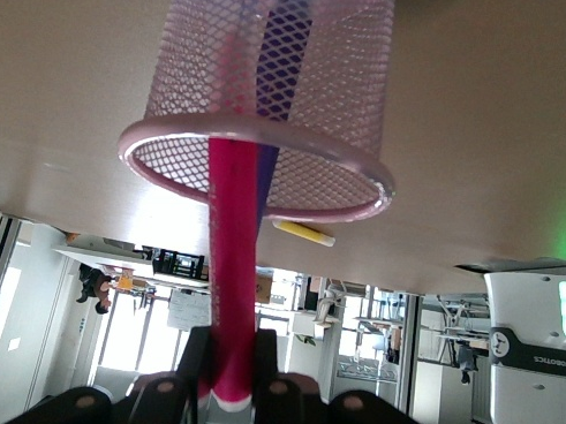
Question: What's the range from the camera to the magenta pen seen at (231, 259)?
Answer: About 13.5 cm

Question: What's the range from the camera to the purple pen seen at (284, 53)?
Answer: About 11.8 cm

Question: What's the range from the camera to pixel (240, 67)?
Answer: About 11.7 cm

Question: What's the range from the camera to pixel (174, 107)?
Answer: About 12.5 cm

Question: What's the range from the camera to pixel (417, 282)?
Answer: About 107.5 cm

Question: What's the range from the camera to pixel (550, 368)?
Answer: About 63.1 cm

